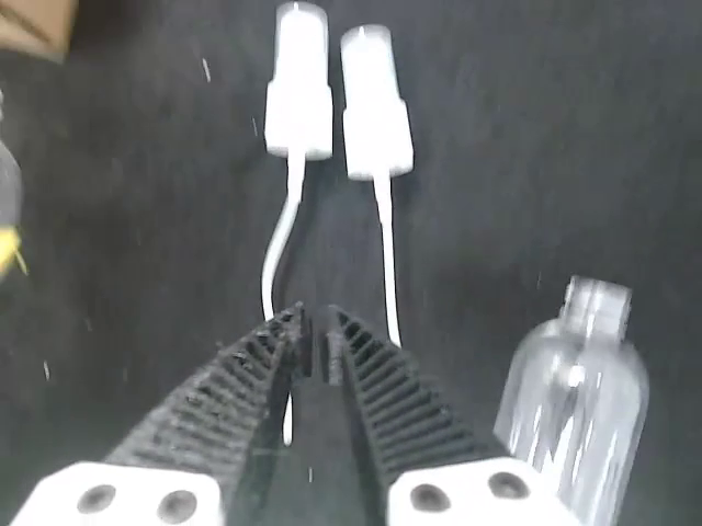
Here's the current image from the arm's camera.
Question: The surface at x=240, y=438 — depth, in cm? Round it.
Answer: Estimated at 9 cm.

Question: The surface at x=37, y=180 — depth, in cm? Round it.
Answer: Estimated at 19 cm.

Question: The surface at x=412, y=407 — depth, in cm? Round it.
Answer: Estimated at 10 cm.

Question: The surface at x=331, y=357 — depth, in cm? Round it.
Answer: Estimated at 12 cm.

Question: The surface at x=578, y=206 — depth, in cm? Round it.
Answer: Estimated at 18 cm.

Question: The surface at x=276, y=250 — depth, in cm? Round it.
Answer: Estimated at 19 cm.

